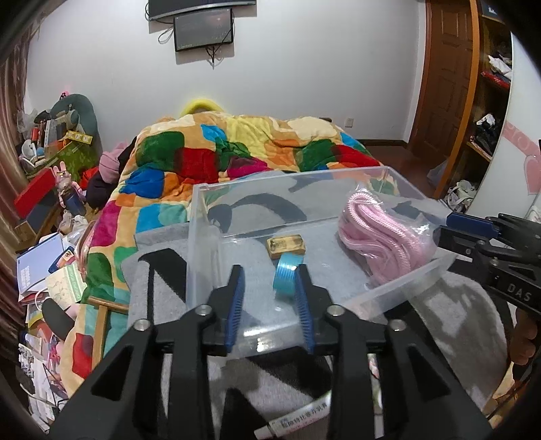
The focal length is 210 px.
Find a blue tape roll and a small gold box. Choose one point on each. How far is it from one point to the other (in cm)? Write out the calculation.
Blue tape roll: pixel (283, 276), depth ≈ 16.3 cm
Small gold box: pixel (286, 246), depth ≈ 22.4 cm
Difference across the image ≈ 1.7 cm
Depth difference = 22.4 − 16.3 = 6.1 cm
Straight-line distance = √(difference across the image² + depth difference²) = √(1.7² + 6.1²) = 6.3 cm
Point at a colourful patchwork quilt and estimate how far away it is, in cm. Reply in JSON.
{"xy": [216, 159], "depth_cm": 62.3}
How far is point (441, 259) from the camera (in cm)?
12.7
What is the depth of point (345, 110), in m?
1.64
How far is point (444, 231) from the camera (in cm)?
12.7
